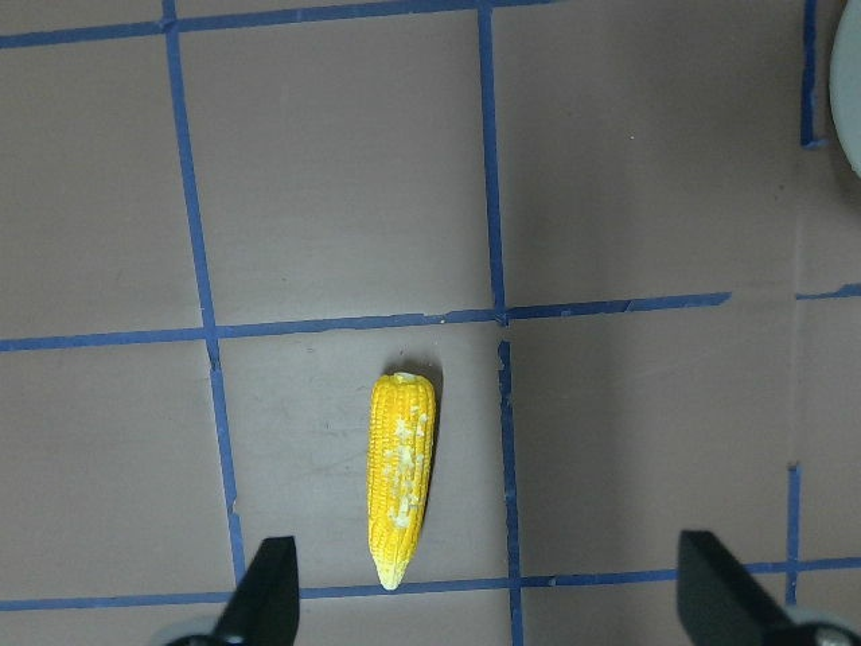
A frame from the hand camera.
Gripper needs to go left or right to reach the corn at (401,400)? left
